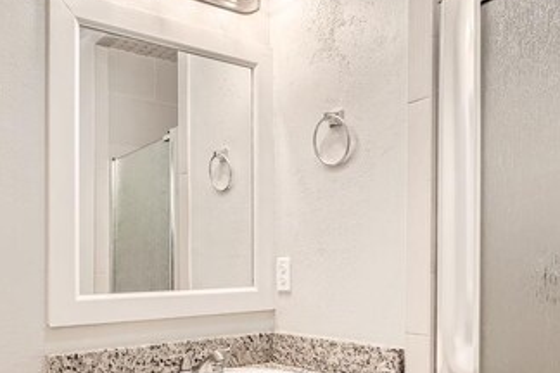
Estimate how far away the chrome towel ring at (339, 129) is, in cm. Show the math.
Edge pixels: (333, 109), (333, 169)
True span ≈ 17.6 cm
Span in the image = 169 - 109 = 60 px
Focal length ≈ 540 px
Depth = focal length * true span / span in the image = 540 * 17.6 / 60 = 158.4 cm
